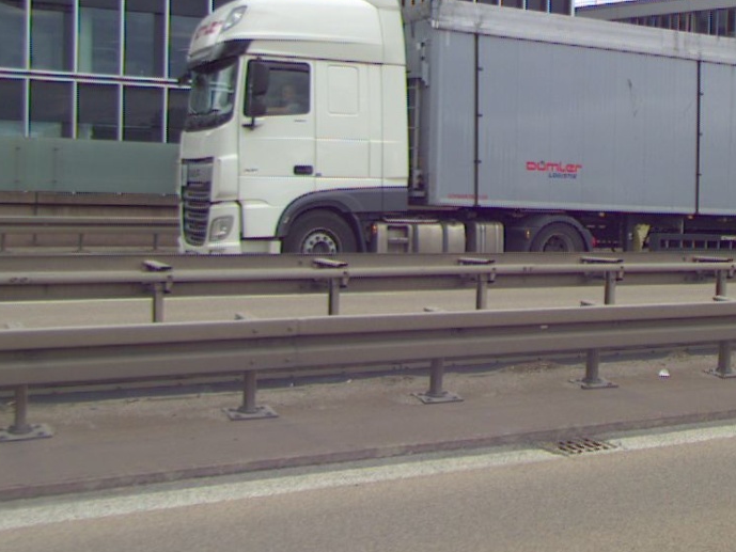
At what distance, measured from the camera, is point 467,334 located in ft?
23.3

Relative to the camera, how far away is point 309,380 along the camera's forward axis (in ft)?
24.4

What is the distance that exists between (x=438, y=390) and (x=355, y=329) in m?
0.80

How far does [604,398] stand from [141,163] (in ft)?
53.5

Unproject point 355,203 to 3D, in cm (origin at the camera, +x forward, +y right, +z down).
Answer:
(1447, -14, -96)

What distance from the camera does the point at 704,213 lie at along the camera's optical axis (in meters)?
17.3

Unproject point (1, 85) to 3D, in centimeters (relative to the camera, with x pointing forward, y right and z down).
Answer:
(4025, -1314, -673)

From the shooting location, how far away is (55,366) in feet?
20.0

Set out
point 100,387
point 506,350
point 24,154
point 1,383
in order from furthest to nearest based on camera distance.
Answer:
point 24,154, point 506,350, point 100,387, point 1,383

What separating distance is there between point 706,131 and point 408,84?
551 centimetres

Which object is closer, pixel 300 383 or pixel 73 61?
pixel 300 383

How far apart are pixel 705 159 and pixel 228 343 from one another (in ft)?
40.6

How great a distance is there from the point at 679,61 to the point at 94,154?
11580 mm

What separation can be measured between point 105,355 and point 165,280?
1982 mm

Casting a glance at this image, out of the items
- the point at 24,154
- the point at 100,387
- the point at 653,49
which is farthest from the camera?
the point at 24,154

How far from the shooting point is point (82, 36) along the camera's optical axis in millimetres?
41214

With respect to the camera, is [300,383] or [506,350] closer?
[300,383]

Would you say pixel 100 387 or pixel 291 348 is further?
pixel 100 387

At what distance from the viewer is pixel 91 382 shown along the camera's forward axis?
23.3ft

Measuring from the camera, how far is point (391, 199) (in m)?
15.3

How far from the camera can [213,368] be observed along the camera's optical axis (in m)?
7.44

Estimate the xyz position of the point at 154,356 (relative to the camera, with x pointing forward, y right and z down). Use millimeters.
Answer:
(6319, -1198, 433)

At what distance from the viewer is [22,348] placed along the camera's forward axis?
6117mm
